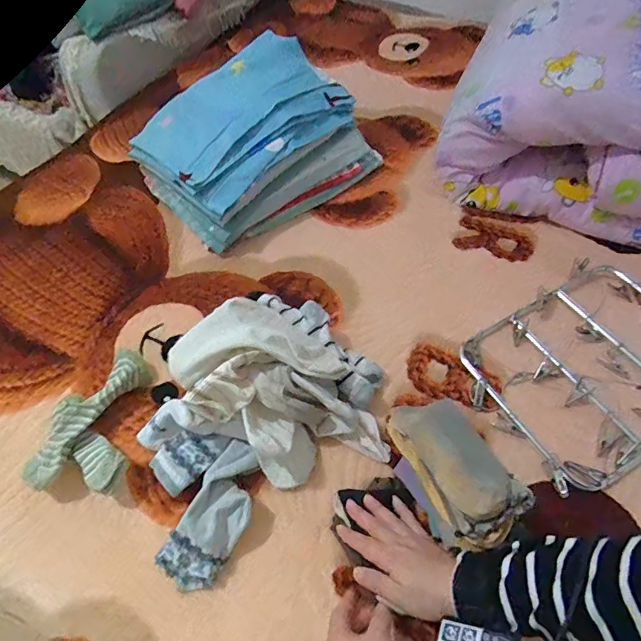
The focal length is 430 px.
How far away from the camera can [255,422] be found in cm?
53.7

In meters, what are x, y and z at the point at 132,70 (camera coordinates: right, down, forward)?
(-0.505, -0.672, 1.166)

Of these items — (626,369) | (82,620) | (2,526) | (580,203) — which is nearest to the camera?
(82,620)

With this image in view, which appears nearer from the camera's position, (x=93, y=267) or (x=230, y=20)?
(x=93, y=267)

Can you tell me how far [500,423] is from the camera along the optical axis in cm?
59.7

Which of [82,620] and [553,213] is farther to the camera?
[553,213]

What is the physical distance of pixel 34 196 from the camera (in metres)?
0.934

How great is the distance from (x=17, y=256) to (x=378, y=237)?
0.679m

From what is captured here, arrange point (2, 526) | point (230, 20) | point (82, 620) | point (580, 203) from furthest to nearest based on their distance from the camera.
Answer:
point (230, 20), point (580, 203), point (2, 526), point (82, 620)

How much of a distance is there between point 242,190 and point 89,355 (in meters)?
0.370

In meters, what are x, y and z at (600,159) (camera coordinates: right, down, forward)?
(0.465, -0.268, 0.722)

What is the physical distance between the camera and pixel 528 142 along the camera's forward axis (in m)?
0.742

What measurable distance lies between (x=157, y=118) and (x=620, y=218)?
0.845m

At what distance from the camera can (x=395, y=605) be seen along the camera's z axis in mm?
450

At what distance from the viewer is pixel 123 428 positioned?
607 millimetres

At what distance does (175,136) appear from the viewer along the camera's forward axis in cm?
76.7

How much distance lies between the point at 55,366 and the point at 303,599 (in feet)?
1.617

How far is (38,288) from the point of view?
2.506 ft

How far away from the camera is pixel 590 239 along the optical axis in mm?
800

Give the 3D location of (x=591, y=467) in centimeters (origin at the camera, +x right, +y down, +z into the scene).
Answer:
(35.3, 19.1, 56.5)

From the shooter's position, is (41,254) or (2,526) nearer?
(2,526)

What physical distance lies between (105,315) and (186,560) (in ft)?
1.415

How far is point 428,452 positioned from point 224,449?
0.253 meters
